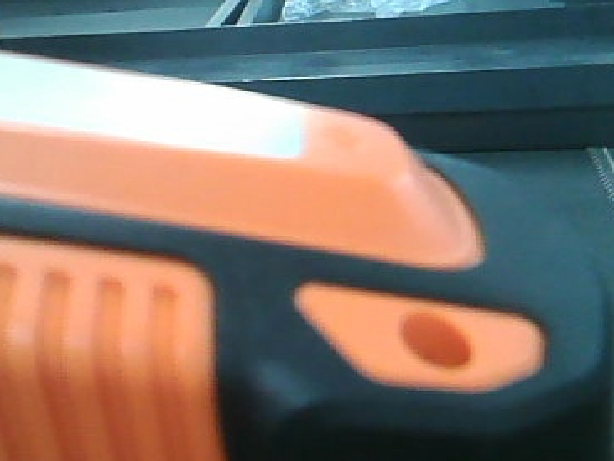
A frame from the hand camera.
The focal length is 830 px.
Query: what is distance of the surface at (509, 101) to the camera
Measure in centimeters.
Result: Looks like 75 centimeters.
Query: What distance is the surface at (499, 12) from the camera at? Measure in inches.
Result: It's 38 inches away.
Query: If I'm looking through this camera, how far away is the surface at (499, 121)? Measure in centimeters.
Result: 76 centimeters from the camera.
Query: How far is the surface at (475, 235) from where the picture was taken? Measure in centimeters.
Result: 8 centimeters or so.
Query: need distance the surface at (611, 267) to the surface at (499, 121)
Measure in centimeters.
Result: roughly 21 centimeters
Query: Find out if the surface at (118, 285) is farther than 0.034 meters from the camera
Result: yes
